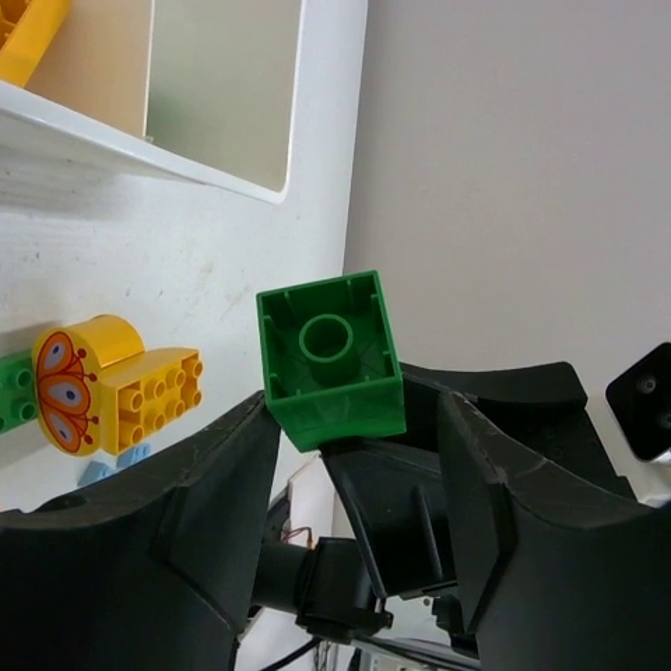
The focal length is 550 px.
From the camera's view, the space between the yellow lego @ (0, 38) and the yellow-orange lego @ (109, 392) lies on which side of the yellow-orange lego @ (109, 392), right or left? Return JSON.
Answer: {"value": "left"}
Is the pixel column number of the yellow lego @ (0, 38) higher than that of the image's centre column? Return JSON.
Answer: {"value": "no"}
If the small green square plastic brick @ (333, 378) and the yellow-orange lego @ (109, 392) were packed in a box in reverse order from how the photo shows them, which side would the small green square plastic brick @ (333, 378) be on, left or right? Return JSON.
Answer: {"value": "left"}
Scanning this photo from bottom to top, which of the yellow lego @ (0, 38) or the small green square plastic brick @ (333, 378) do you reach last? Return JSON.
Answer: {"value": "the yellow lego"}
If the image is covered over from the top downward, is the yellow-orange lego @ (109, 392) hidden before the yellow lego @ (0, 38)? Return JSON.
Answer: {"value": "no"}
If someone denied that the small green square plastic brick @ (333, 378) is farther from the camera than the yellow-orange lego @ (109, 392), would they be wrong or right? Return JSON.
Answer: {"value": "right"}
